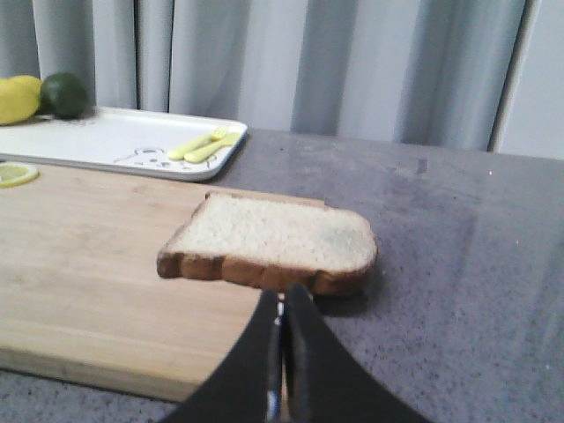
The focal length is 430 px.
Does the cutting board located at [91, 316] appear on the right-hand side relative to the gripper? Answer in JSON.
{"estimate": false}
Please check if the fingers are aligned to the bread within 1.1 inches. Answer in JSON.
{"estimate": false}
What's the remaining forward stroke to the cutting board located at [91, 316]? Use inches. Answer in JSON.
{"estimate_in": 4.0}
how far ahead of the gripper tips is the bread along its axis
Use inches. Answer in JSON.
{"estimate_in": 6.6}
